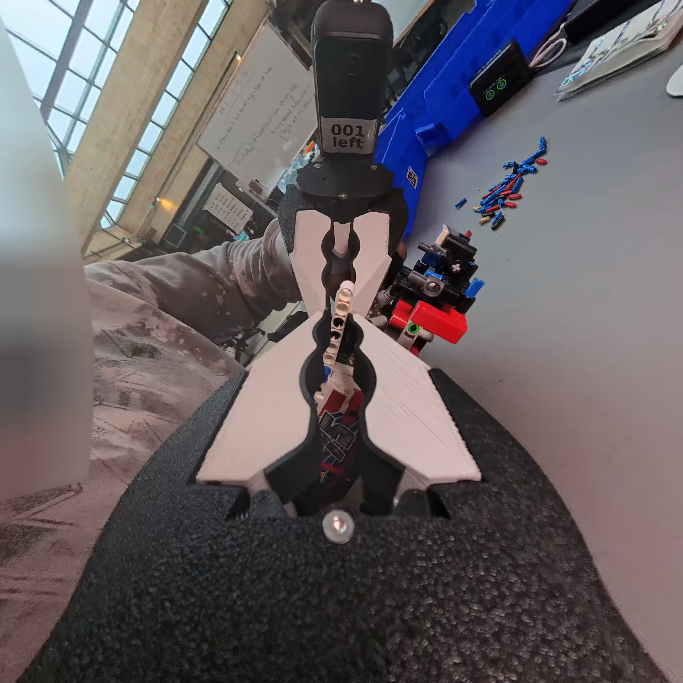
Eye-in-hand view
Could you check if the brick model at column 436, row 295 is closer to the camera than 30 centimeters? yes
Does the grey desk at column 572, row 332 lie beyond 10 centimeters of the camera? yes
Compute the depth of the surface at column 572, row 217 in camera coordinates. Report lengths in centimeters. Roughly 25.1 centimeters.
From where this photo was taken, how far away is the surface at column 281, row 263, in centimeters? Approximately 34.4 centimeters.
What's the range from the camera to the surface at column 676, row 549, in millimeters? It's roughly 121 millimeters from the lens.
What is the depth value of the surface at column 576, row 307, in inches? Maybe 8.2 inches.
